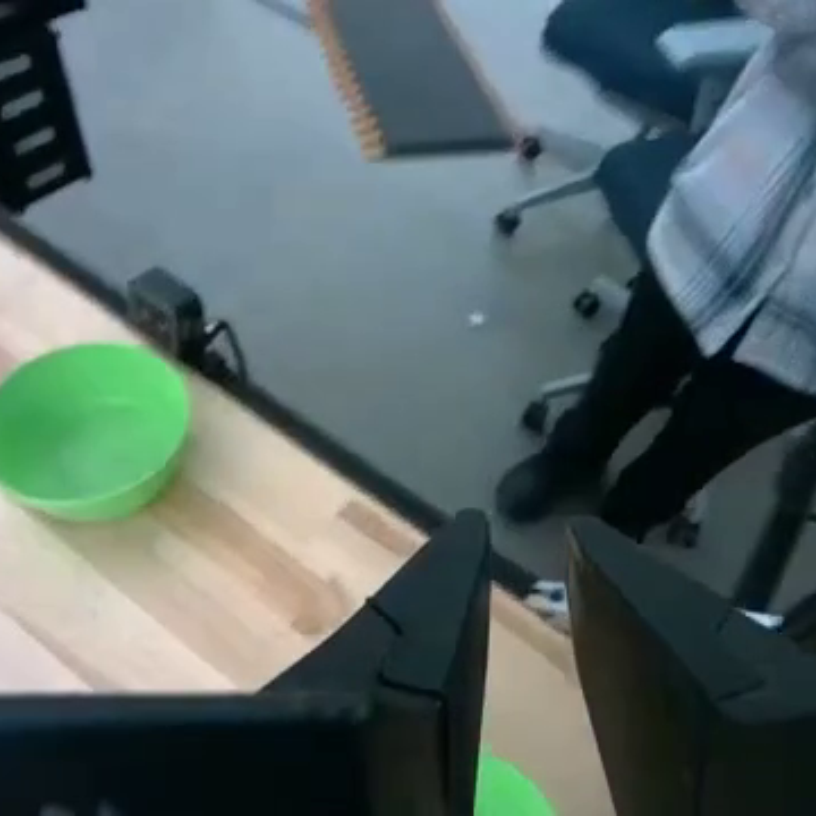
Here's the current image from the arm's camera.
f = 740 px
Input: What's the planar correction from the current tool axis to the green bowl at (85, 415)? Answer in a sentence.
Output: The gripper should go 240 mm left and 96 mm down.
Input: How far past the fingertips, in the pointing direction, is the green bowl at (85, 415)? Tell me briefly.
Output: 319 mm or so.
